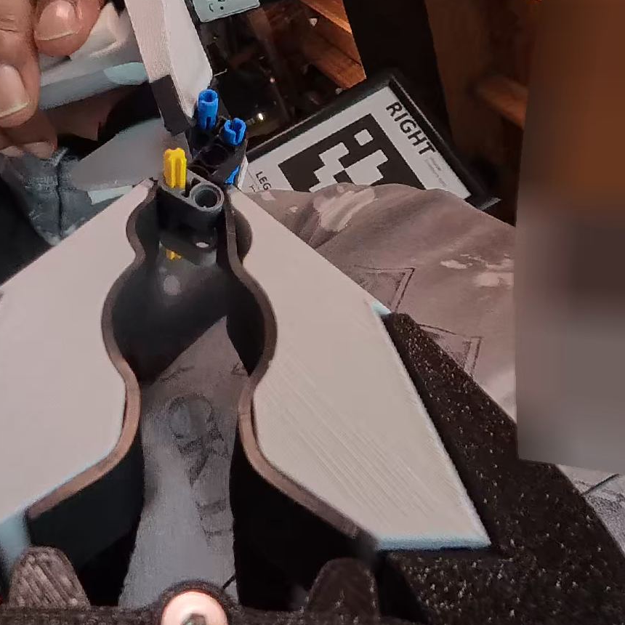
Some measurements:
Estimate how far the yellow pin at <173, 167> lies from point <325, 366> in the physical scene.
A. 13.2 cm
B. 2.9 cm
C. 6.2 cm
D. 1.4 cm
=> C. 6.2 cm
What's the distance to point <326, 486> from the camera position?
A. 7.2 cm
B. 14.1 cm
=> A. 7.2 cm
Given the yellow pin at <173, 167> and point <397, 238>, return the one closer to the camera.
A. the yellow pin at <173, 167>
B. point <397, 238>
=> A. the yellow pin at <173, 167>
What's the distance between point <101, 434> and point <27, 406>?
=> 1.1 cm
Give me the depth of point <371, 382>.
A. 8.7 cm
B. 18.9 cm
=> A. 8.7 cm
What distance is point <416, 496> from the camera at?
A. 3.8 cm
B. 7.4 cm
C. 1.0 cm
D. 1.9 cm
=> B. 7.4 cm
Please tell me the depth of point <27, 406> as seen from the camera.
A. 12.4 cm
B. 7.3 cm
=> B. 7.3 cm
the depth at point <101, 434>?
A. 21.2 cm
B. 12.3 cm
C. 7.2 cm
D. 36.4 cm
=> C. 7.2 cm
